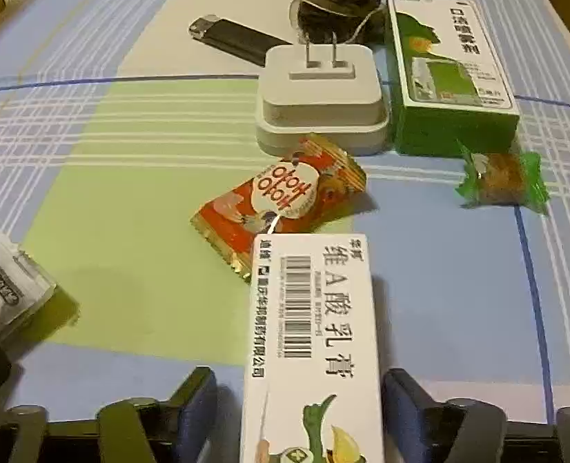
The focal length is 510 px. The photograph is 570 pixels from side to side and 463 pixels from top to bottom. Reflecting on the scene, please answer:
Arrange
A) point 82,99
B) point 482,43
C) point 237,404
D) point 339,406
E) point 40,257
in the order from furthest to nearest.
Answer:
1. point 82,99
2. point 482,43
3. point 40,257
4. point 237,404
5. point 339,406

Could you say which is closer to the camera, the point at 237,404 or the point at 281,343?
the point at 281,343

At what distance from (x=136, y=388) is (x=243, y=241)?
70mm

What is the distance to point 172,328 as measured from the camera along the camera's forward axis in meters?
0.19

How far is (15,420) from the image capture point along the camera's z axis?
7.9cm

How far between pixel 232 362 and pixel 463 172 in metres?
0.14

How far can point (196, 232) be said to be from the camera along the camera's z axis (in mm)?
217

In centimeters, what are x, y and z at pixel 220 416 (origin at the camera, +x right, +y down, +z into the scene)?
(-2.2, 6.2, 16.5)

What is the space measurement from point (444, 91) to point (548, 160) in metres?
0.07

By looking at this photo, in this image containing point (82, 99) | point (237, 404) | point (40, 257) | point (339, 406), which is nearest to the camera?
point (339, 406)

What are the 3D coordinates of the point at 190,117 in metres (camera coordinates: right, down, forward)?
(-0.050, -0.061, 0.267)

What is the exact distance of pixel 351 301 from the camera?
0.14 meters

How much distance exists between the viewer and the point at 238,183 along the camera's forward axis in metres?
0.23

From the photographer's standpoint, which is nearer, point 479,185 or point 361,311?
point 361,311

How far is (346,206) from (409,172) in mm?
38

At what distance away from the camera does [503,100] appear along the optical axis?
222mm

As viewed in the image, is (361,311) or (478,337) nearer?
(361,311)

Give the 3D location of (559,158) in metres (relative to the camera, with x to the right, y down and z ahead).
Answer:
(0.143, -0.040, 0.240)

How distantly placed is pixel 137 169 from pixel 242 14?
158 mm

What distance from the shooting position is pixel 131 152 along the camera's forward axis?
25.2cm

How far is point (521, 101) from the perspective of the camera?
0.27 meters

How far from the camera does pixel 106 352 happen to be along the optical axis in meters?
0.18

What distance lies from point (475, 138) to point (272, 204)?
0.10 m
